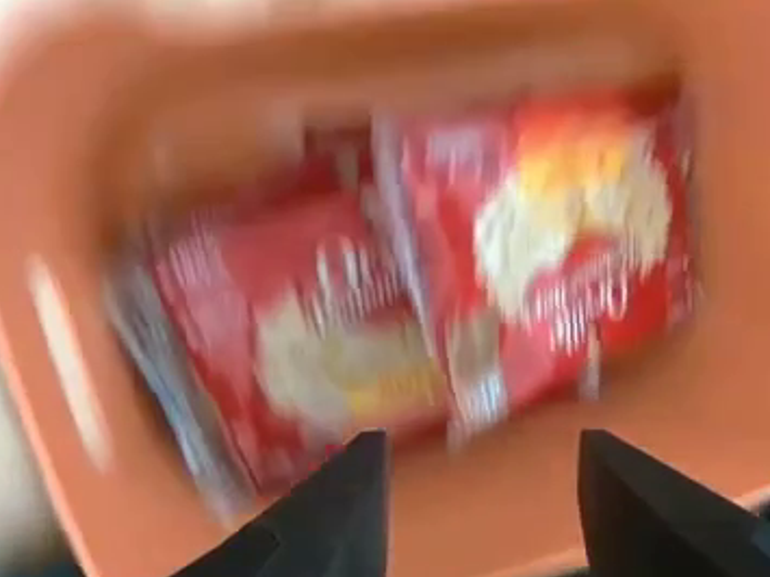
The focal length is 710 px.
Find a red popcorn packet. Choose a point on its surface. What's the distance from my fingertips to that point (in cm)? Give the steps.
Where the fingertips would meet: at (491, 457), depth: about 10.9 cm
Red popcorn packet: at (532, 187), depth: about 26.5 cm
Ahead = object depth - fingertip depth = 26.5 - 10.9 = 15.6 cm
Right of the fingertips: about 3.1 cm
Down from the fingertips: about -7.5 cm
Straight-line distance = sqrt(ahead^2 + right^2 + down^2) = sqrt(15.6^2 + 3.1^2 + (-7.5)^2) = 17.6 cm
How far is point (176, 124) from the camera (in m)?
0.270
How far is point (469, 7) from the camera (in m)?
0.242
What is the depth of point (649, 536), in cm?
8.0
